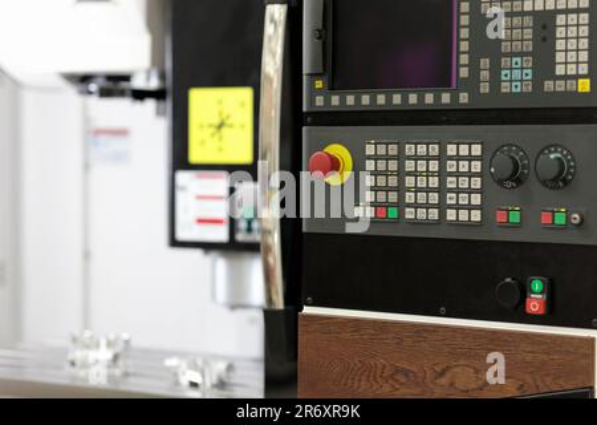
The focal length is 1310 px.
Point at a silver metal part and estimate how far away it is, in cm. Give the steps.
Pixel: (238, 280)
Opposite edges: (224, 253), (251, 307)
Apparent span = sqrt((251 - 224)^2 + (307 - 253)^2) = 60 px
Actual span: about 12.0 cm
Depth = focal length * actual span / apparent span = 1310 * 12.0 / 60 = 262.0 cm
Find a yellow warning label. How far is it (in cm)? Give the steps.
Pixel: (220, 125)
Opposite edges: (219, 164), (222, 88)
Apparent span = sqrt((222 - 219)^2 + (164 - 88)^2) = 76 px
Actual span: about 14.2 cm
Depth = focal length * actual span / apparent span = 1310 * 14.2 / 76 = 244.8 cm
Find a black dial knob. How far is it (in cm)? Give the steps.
Pixel: (510, 166)
Opposite edges: (508, 145), (511, 187)
Apparent span = sqrt((511 - 508)^2 + (187 - 145)^2) = 42 px
Actual span: about 6.2 cm
Depth = focal length * actual span / apparent span = 1310 * 6.2 / 42 = 193.4 cm
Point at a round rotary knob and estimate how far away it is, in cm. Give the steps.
Pixel: (555, 168)
Opposite edges: (555, 145), (555, 189)
Apparent span = 189 - 145 = 44 px
Actual span: about 6.3 cm
Depth = focal length * actual span / apparent span = 1310 * 6.3 / 44 = 187.6 cm
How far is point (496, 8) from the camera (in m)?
1.904
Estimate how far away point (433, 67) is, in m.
1.944
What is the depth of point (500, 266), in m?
1.923
